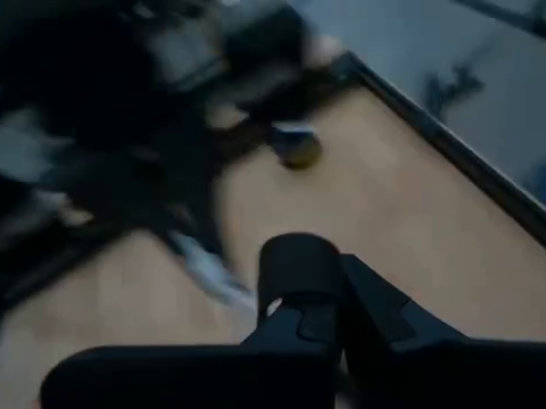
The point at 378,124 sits 0.519 metres from the camera.
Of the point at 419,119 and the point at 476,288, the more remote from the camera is the point at 419,119.
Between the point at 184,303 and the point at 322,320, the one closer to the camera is the point at 322,320.
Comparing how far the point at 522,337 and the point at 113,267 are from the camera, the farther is the point at 113,267.
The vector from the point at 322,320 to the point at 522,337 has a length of 0.331 metres.
